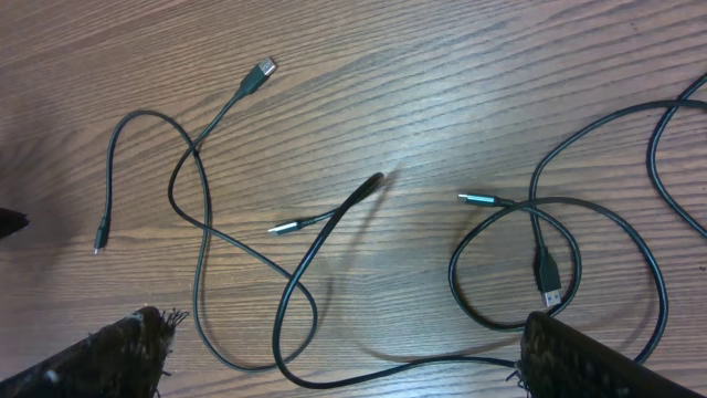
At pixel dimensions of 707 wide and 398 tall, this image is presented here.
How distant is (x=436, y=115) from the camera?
29.9cm

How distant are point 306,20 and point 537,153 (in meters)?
0.23

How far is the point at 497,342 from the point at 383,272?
112 millimetres

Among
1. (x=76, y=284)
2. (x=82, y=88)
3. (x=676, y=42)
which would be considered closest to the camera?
(x=676, y=42)

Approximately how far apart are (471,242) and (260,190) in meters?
0.20

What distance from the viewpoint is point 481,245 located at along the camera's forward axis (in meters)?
0.30

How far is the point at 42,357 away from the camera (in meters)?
0.44

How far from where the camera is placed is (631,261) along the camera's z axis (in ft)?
0.90

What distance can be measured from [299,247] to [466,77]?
20.9 cm

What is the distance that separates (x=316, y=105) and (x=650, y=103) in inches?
10.17

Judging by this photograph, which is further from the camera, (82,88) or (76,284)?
(76,284)

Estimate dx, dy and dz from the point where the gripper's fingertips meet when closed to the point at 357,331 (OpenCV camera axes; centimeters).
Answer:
(0.7, 9.0, 24.0)

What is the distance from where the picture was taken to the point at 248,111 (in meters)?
0.34

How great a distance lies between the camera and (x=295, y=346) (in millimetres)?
352

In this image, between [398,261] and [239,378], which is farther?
[239,378]

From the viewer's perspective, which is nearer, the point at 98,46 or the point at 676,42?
the point at 676,42

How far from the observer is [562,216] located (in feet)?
0.93

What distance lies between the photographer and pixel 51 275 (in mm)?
424

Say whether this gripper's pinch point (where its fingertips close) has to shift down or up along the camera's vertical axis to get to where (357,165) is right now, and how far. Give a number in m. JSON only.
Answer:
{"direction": "up", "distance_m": 0.063}

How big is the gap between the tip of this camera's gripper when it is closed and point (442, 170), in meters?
0.23

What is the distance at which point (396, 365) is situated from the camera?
0.33 meters

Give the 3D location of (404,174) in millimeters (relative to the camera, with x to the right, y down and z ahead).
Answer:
(47, -20, 311)

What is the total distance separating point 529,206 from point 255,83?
26.1 cm

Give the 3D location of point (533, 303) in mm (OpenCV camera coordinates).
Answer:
(151, 88, 294)

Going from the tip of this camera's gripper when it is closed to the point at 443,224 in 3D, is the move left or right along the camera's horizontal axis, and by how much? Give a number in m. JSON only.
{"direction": "right", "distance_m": 0.080}

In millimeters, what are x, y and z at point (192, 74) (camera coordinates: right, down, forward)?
(-156, -121, 353)

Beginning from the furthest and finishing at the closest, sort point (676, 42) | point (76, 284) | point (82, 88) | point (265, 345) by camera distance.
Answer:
point (76, 284), point (82, 88), point (265, 345), point (676, 42)
